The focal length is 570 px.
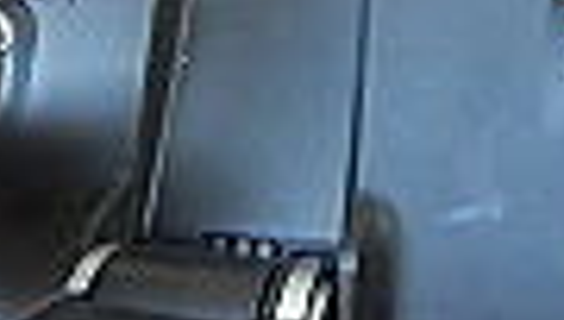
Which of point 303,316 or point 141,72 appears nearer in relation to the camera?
point 303,316

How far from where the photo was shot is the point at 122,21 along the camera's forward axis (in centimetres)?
52.7

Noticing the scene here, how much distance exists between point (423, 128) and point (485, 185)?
6.0 centimetres

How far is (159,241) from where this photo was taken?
49.0 centimetres

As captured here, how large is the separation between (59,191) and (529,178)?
38.5cm

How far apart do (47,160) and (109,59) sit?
0.354ft

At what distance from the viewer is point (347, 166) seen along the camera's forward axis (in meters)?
0.449

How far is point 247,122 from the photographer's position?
1.631 ft

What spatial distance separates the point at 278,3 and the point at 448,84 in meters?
0.179

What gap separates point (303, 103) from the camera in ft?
1.590

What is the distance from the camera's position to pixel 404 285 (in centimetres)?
39.6

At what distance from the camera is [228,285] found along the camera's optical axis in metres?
0.358

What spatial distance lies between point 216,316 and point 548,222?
0.757ft

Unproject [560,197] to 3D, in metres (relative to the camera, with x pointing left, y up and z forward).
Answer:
(-0.189, -0.026, 0.386)

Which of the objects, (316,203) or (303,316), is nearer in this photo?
(303,316)

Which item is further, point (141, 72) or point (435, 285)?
point (141, 72)

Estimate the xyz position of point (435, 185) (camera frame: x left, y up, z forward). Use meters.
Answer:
(-0.110, -0.018, 0.407)

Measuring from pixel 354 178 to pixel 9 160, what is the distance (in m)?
0.320

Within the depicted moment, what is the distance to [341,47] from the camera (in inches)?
19.07

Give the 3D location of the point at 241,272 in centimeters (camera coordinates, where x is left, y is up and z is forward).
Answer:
(2.7, -7.4, 36.7)

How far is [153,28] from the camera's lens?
523mm
